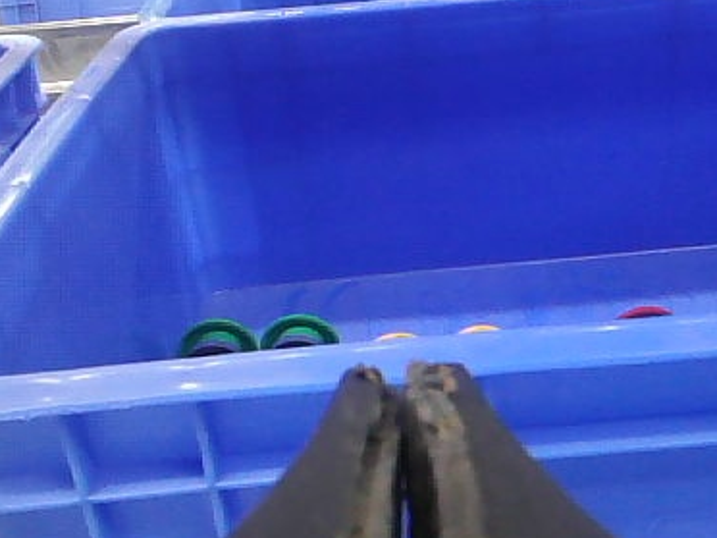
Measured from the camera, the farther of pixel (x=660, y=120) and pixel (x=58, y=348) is pixel (x=660, y=120).
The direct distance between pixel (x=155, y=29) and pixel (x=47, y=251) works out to 19 cm.
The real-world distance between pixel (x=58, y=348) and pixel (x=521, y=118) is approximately 28 cm.
